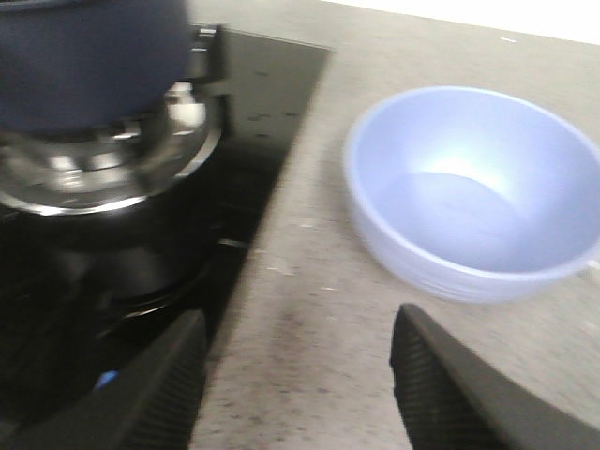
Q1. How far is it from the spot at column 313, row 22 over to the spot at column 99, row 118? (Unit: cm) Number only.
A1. 31

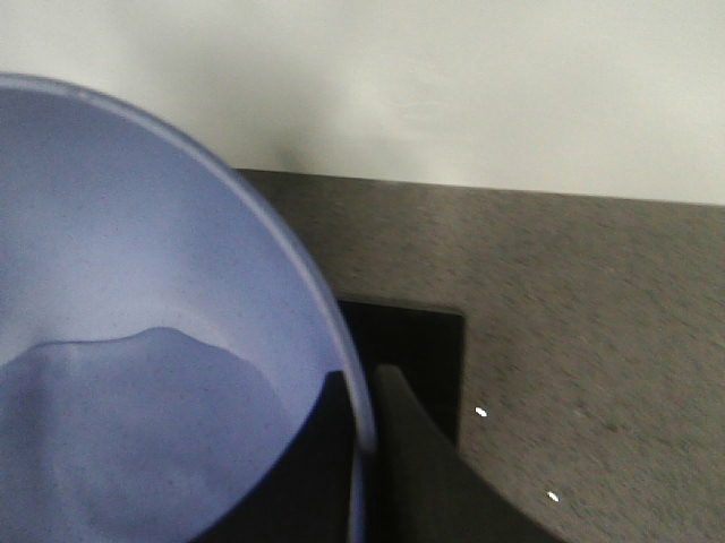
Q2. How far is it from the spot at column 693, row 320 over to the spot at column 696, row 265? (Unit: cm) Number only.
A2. 4

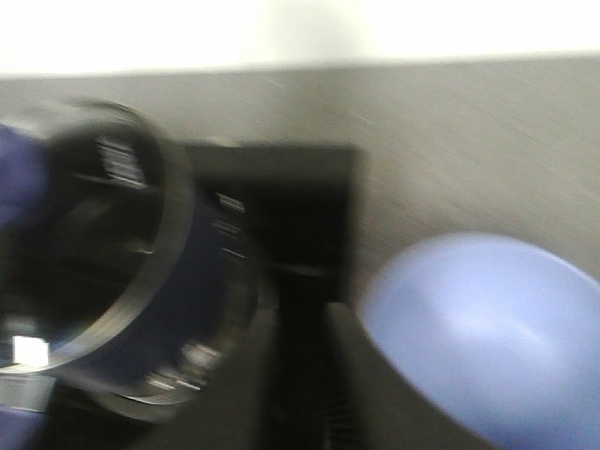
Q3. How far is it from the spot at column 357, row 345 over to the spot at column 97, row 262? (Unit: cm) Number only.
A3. 21

